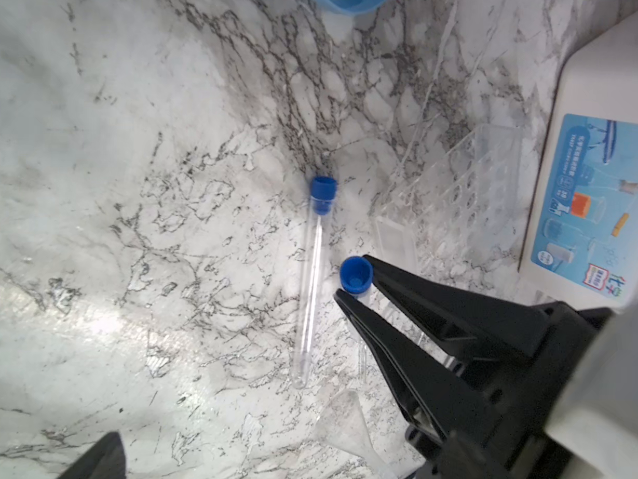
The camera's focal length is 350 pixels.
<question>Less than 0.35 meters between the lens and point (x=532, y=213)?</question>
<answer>No</answer>
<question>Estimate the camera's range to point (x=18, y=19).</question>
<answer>I'd estimate 0.111 meters.</answer>
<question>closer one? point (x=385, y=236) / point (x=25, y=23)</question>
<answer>Looks like point (x=25, y=23).</answer>
